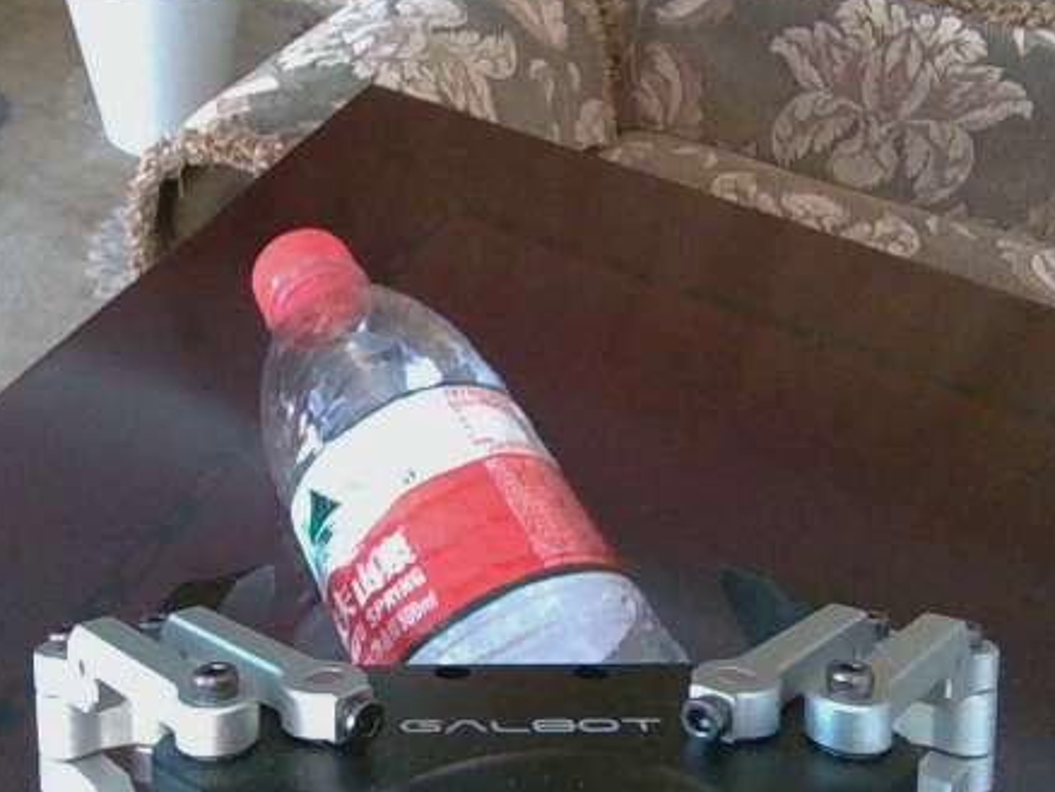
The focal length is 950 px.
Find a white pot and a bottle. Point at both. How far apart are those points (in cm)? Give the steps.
White pot: at (155, 49), depth ≈ 167.3 cm
Bottle: at (451, 545), depth ≈ 19.3 cm
Offset in the image plane ≈ 79.1 cm
Depth offset = 167.3 − 19.3 = 148.0 cm
Straight-line distance = √(offset in the image plane² + depth offset²) = √(79.1² + 148.0²) = 167.8 cm
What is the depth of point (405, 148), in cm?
41.9
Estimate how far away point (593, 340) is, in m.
0.340
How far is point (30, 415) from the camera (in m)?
0.289
